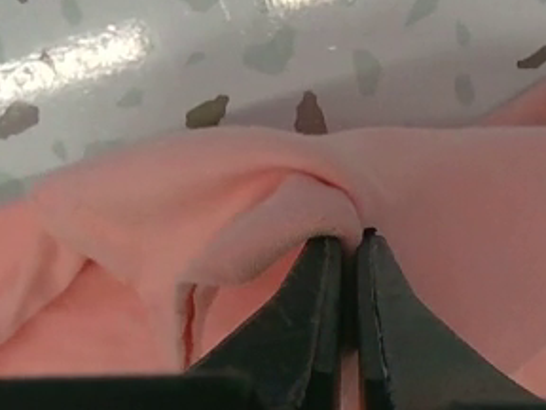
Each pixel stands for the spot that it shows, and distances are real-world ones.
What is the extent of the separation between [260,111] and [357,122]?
0.122 feet

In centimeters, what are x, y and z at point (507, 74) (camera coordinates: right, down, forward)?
(8.7, -4.8, 26.7)

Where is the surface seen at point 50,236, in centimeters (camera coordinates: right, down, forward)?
(-8.3, 1.1, 29.2)

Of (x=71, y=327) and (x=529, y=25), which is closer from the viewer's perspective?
(x=529, y=25)

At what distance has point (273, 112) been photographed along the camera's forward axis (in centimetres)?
28.6

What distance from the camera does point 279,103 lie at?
28.4cm

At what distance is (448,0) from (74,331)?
193 mm

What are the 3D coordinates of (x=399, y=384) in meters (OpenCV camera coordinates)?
(0.013, 0.018, 0.076)

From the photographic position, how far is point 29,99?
0.986 feet

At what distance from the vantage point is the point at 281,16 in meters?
0.276

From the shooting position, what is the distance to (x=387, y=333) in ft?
0.306

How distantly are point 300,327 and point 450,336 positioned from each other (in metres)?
0.019

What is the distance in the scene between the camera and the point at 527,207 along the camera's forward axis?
215 mm

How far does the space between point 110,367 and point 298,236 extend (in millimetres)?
179

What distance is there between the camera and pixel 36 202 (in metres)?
0.286

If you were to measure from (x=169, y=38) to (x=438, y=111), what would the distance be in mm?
105

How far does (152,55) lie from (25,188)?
76 mm

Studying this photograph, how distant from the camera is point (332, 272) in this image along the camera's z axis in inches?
4.77

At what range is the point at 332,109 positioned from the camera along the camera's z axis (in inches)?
11.08
